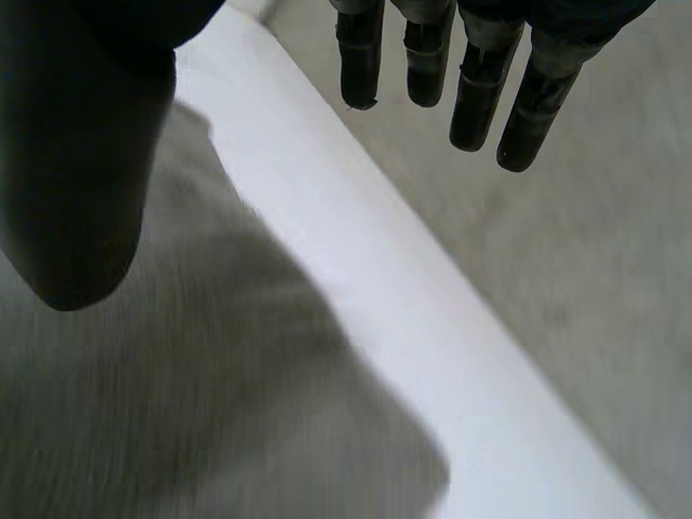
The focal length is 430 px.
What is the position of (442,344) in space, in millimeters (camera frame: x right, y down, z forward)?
(107, 94, 454)

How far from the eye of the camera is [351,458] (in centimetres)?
27.8

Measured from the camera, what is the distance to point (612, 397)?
552 mm

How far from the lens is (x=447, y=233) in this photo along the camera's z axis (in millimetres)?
669

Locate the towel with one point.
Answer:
(162,378)

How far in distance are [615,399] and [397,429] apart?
0.39m

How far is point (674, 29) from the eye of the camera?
50.9 cm

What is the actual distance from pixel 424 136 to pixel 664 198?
33.5 cm

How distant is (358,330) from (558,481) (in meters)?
0.28

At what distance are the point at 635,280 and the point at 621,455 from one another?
9.01 inches

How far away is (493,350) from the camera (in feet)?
1.77

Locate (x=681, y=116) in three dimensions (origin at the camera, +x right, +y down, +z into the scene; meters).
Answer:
(0.409, -0.168, 0.508)

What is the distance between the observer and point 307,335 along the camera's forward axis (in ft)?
1.06

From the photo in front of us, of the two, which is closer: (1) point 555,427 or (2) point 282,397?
(2) point 282,397

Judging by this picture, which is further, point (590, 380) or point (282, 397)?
point (590, 380)

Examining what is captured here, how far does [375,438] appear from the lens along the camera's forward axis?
0.994 ft

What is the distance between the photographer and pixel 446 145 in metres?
0.67

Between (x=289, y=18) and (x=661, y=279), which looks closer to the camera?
(x=661, y=279)
